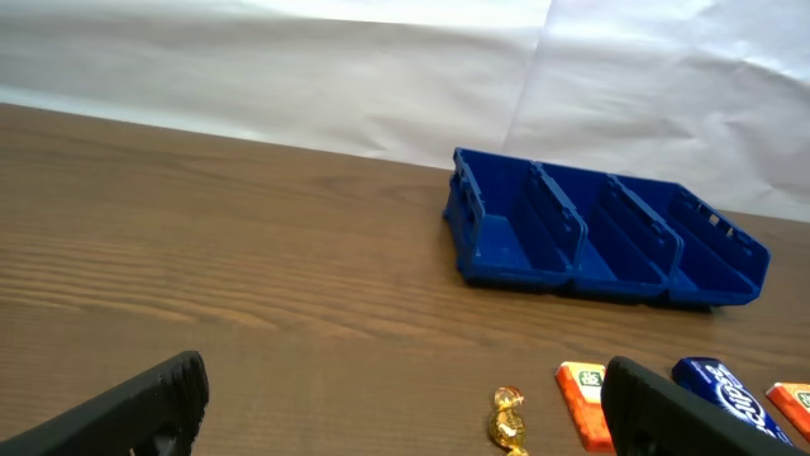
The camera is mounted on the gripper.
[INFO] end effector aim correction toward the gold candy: 6.4 cm right, 15.5 cm down
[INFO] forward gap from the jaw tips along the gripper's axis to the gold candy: 10.9 cm
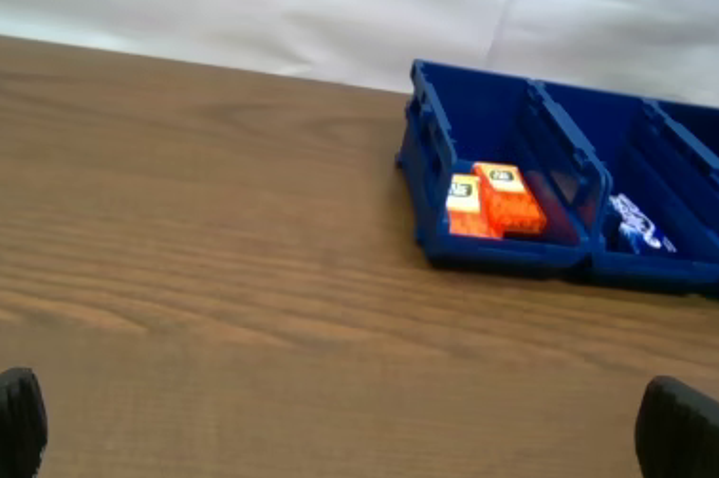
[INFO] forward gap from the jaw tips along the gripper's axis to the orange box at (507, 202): 29.4 cm
